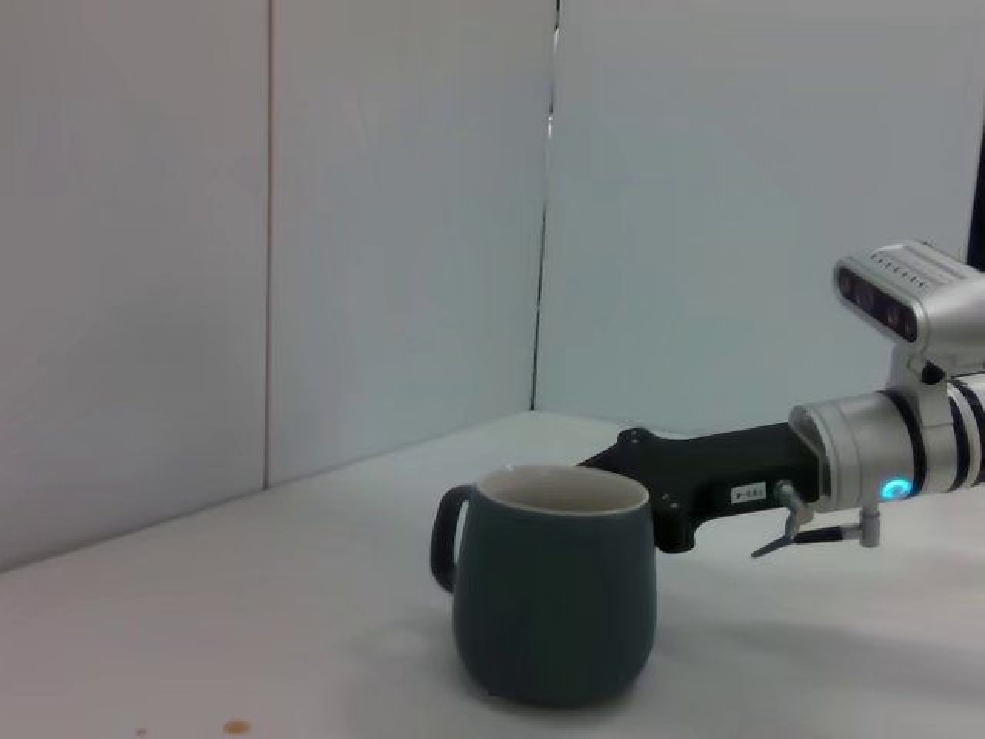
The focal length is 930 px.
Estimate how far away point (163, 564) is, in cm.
54.0
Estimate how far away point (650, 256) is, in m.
0.90
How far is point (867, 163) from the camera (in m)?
0.79
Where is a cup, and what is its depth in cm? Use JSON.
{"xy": [554, 591], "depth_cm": 38.8}
